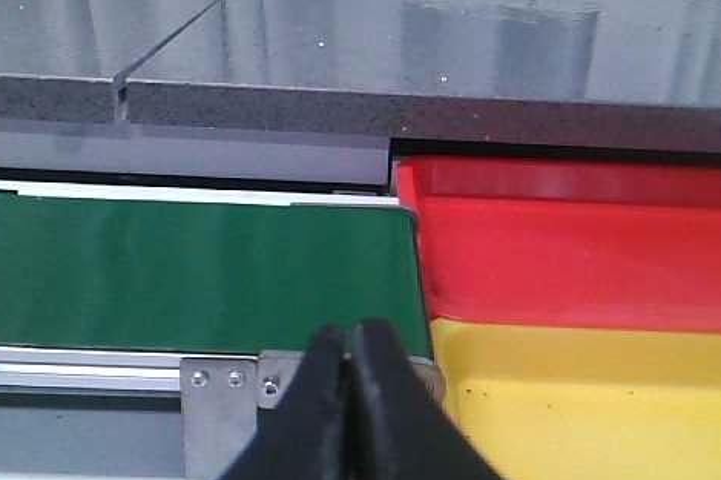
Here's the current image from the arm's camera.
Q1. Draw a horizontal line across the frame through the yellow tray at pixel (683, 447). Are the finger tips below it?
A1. no

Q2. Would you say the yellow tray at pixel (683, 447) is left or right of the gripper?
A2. right

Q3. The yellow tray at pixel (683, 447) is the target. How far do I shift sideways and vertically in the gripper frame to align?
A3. right by 16.2 centimetres; down by 18.8 centimetres

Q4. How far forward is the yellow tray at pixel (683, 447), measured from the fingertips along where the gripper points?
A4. 21.0 centimetres

